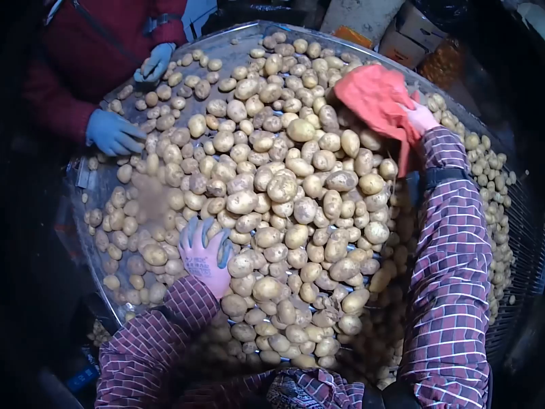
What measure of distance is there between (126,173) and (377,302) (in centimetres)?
66.3

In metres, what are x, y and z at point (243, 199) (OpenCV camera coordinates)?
(-0.049, -0.008, 0.349)

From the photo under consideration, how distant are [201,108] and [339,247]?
0.46m

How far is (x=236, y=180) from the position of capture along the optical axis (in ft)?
1.23

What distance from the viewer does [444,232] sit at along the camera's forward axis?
0.670ft

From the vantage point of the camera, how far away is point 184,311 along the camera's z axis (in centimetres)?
30.2

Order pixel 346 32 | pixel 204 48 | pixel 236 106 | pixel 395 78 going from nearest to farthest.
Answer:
pixel 395 78 → pixel 236 106 → pixel 204 48 → pixel 346 32

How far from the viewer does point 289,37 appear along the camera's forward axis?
1.542ft

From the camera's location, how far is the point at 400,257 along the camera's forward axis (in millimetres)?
385

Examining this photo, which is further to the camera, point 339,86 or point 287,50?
point 287,50

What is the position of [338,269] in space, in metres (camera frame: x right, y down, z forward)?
(0.122, 0.122, 0.364)

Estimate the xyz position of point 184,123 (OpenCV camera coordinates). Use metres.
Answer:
(-0.233, -0.207, 0.483)

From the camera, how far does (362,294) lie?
0.36m

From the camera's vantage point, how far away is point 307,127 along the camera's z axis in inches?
15.23

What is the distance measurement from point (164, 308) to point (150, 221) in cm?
21.3

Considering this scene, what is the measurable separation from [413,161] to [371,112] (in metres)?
0.13

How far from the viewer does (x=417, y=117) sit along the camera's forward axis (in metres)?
0.29

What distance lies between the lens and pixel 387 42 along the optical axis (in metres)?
0.94

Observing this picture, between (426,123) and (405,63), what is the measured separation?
1228mm

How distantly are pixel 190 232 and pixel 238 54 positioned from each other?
499 mm

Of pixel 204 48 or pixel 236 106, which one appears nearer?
pixel 236 106

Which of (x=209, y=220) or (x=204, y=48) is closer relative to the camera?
(x=209, y=220)

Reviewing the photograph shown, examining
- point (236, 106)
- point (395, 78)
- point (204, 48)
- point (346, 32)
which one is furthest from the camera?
point (346, 32)
